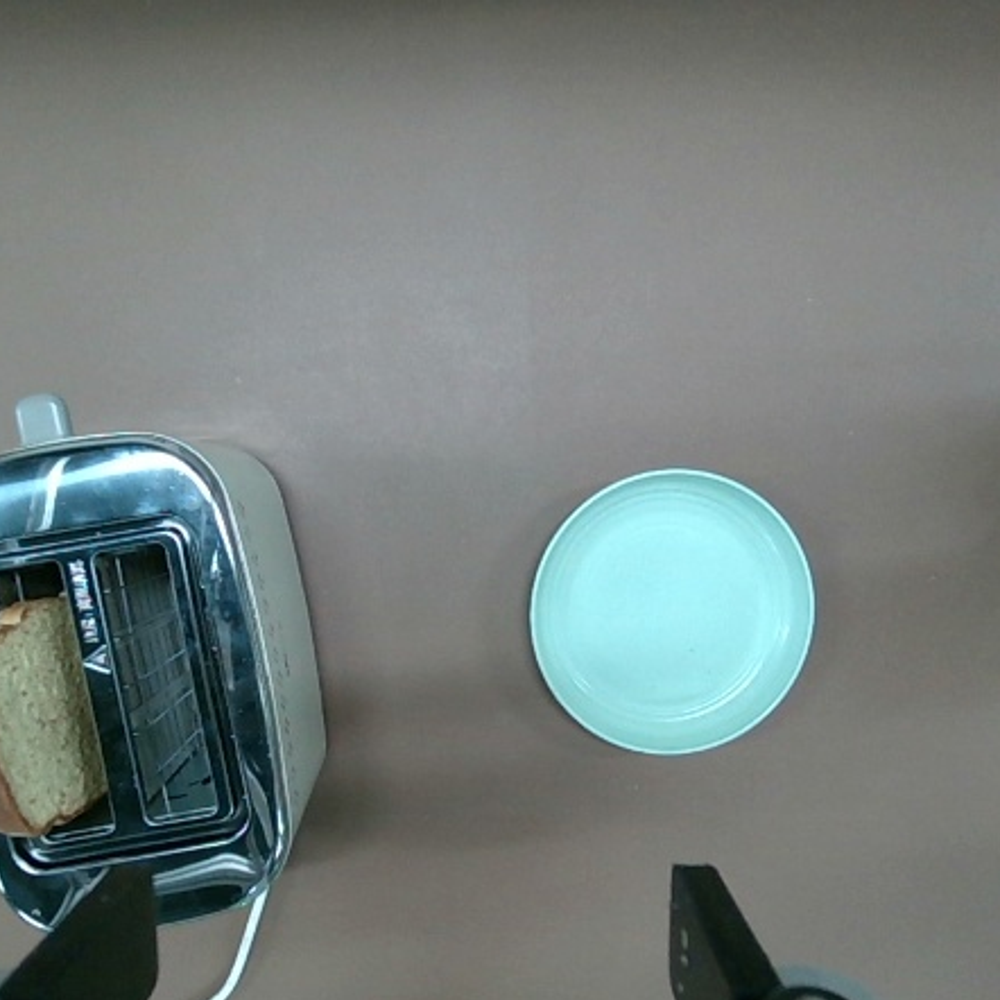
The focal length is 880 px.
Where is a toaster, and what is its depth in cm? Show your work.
Pixel: (159, 532)
Endpoints: (91, 435), (172, 919)
Span in pixels = sqrt((172 - 91)**2 + (919 - 435)**2) = 491 px
Actual span ~ 24.5 cm
Distance = focal length * actual span / span in pixels = 880 * 24.5 / 491 = 43.9 cm
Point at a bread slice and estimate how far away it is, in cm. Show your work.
Pixel: (19, 679)
Endpoints: (2, 612), (48, 829)
Span in pixels = sqrt((48 - 2)**2 + (829 - 612)**2) = 222 px
Actual span ~ 10.4 cm
Distance = focal length * actual span / span in pixels = 880 * 10.4 / 222 = 41.2 cm
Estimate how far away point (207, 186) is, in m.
0.585
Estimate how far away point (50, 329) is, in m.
0.589
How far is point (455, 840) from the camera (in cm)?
63.4
